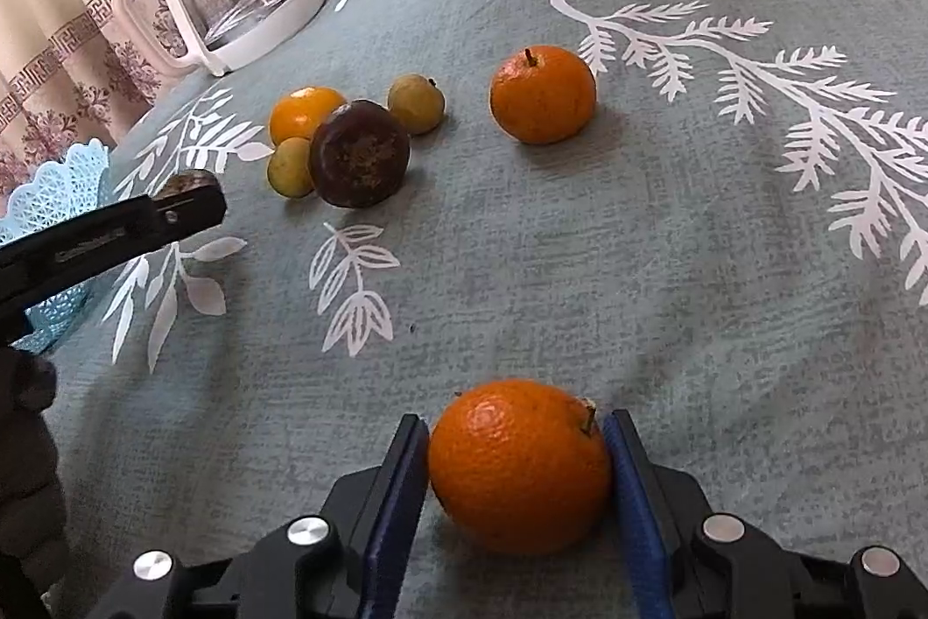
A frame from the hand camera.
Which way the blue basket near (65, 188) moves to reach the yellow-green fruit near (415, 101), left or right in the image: right.
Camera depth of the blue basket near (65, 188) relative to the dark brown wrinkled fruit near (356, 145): farther.
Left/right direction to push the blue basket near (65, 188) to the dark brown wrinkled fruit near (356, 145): right.
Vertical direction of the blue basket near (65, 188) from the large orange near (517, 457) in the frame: up
